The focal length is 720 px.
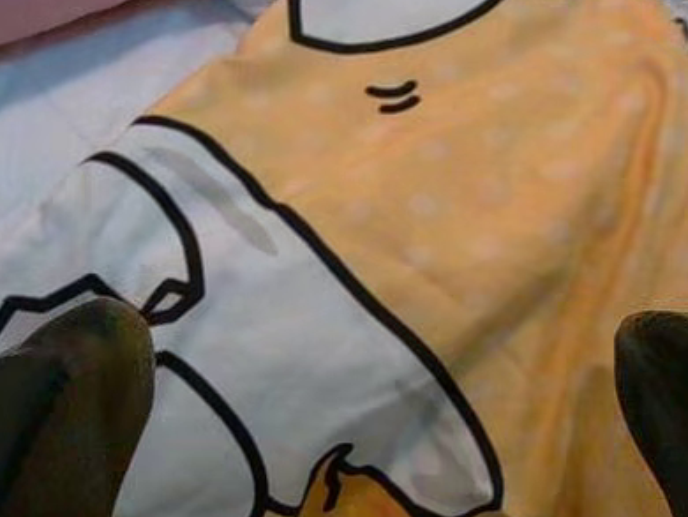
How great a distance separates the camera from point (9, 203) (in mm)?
309

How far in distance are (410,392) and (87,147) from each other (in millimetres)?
182

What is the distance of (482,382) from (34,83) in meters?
0.257

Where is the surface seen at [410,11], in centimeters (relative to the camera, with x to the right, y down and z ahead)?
(3.1, -11.5, 33.7)

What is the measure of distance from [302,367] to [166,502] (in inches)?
3.08

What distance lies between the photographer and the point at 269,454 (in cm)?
28.9

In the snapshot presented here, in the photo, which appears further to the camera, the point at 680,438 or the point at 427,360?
the point at 427,360

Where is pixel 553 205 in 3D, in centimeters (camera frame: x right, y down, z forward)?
(8.6, -2.1, 29.6)

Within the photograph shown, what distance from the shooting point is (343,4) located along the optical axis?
338 mm

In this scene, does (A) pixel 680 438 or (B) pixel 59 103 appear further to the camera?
(B) pixel 59 103

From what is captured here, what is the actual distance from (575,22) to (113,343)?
0.311 meters

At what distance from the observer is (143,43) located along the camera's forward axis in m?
0.380

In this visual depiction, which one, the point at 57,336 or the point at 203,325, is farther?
the point at 203,325

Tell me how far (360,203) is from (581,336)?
0.351 feet

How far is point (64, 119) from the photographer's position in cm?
33.8

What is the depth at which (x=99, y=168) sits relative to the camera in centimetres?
29.8

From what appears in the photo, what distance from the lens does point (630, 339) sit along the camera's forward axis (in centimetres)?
10.2

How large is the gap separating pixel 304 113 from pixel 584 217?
0.127m

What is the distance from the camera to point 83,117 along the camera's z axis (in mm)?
339

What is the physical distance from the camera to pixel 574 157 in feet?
0.989

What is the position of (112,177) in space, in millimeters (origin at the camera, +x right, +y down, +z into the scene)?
(-96, -33, 296)
